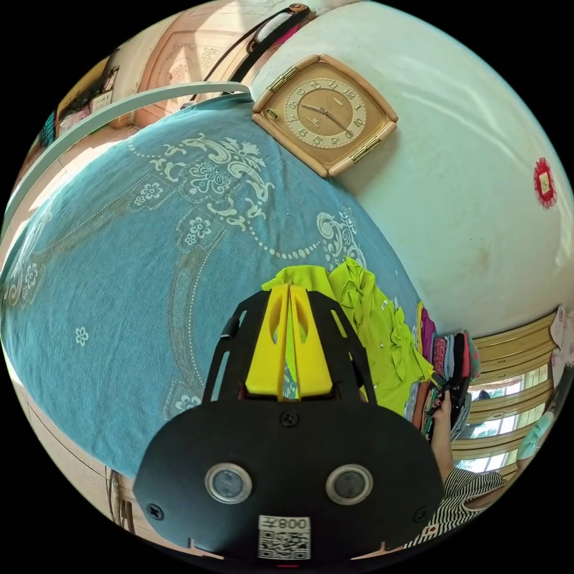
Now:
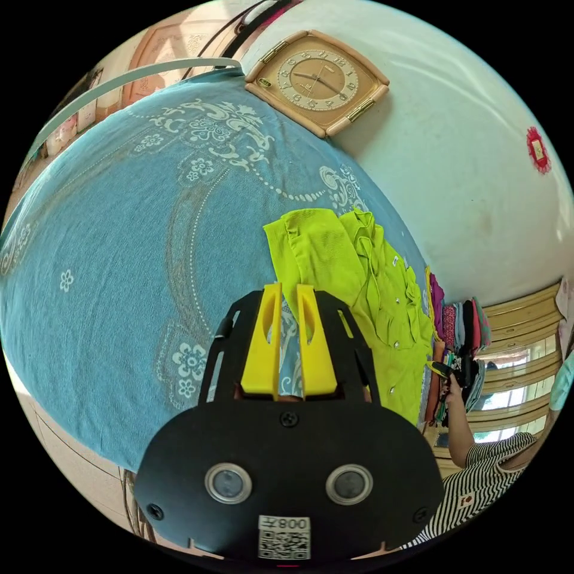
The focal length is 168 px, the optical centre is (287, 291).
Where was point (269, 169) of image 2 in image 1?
[265, 226]
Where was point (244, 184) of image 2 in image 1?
[239, 247]
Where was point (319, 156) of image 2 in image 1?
[319, 201]
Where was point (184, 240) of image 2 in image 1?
[183, 309]
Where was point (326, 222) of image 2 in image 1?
[314, 283]
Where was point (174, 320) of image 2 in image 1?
[176, 378]
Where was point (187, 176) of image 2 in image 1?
[185, 240]
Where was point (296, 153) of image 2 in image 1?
[295, 201]
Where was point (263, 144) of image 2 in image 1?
[262, 194]
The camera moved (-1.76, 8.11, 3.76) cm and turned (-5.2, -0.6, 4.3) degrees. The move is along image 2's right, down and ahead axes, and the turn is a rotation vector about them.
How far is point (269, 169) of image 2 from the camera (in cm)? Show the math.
Same point in image 1: (265, 226)
Lens distortion: too large to triangulate
Estimated depth ≈ 28.2 cm
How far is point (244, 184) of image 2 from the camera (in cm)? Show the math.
Same point in image 1: (239, 247)
Lens distortion: too large to triangulate
Estimated depth ≈ 24.4 cm
